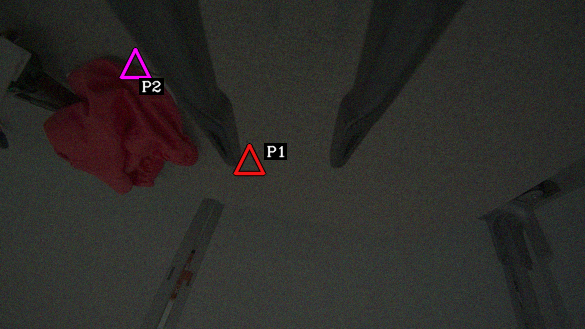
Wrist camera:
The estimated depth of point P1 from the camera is 29.5 cm.
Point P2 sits 21.0 cm from the camera.
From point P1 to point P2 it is 15.3 cm.
